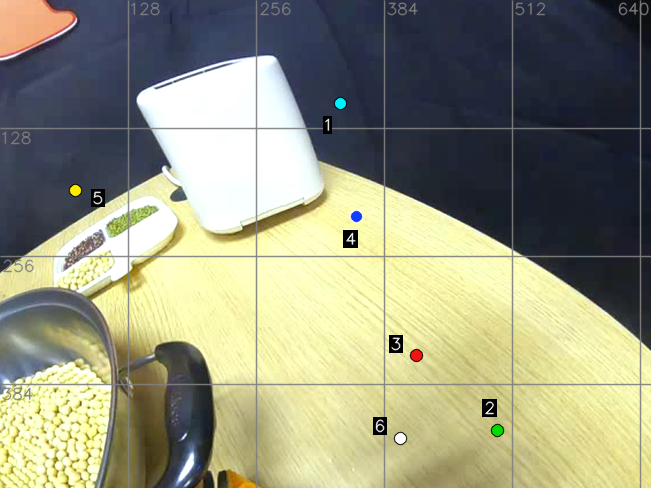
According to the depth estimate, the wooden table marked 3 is 6.8 inches from the camera.
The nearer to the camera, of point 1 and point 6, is point 6.
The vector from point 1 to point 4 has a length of 17.3 inches.
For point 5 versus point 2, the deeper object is point 5.
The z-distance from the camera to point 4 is 11.4 inches.
